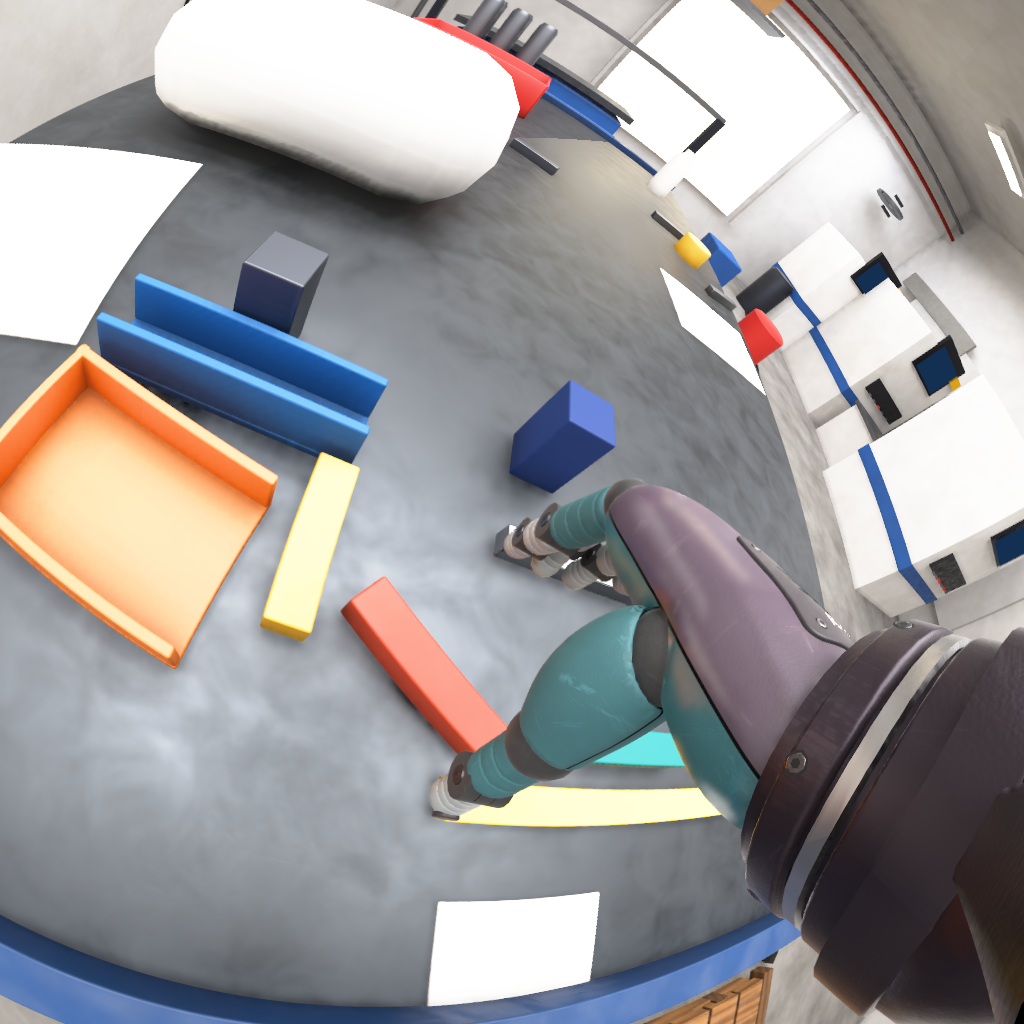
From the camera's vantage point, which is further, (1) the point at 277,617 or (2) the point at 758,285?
(2) the point at 758,285

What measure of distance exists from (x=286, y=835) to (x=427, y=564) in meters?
0.213

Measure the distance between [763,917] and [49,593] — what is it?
2.381ft

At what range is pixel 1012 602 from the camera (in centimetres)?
287.8

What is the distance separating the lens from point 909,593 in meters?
3.428

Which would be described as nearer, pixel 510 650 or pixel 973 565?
pixel 510 650

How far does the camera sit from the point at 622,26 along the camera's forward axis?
3390 mm

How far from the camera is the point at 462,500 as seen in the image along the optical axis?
1.279 ft

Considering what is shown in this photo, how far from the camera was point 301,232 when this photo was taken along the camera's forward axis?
0.419 metres

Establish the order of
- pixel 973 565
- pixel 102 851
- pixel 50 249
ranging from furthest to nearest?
pixel 973 565
pixel 50 249
pixel 102 851

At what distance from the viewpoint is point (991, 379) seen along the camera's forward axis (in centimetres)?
365.5

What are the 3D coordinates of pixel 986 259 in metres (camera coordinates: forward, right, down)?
(3.701, 6.874, -3.658)

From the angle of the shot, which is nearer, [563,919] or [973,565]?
[563,919]

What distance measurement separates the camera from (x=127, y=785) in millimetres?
172

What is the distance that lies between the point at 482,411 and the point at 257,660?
0.980 ft

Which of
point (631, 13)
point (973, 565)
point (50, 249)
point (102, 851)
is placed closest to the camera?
point (102, 851)

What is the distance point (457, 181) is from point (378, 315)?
0.722 ft

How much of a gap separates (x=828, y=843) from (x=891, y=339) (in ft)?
19.702

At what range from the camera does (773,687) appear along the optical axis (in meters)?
0.066

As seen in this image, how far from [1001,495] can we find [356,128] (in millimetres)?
4508

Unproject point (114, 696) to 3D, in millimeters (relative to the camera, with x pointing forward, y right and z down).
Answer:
(190, -226, 105)

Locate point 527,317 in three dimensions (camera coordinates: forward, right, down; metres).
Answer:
(0.567, 0.020, -0.245)

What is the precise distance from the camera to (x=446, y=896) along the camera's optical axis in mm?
240
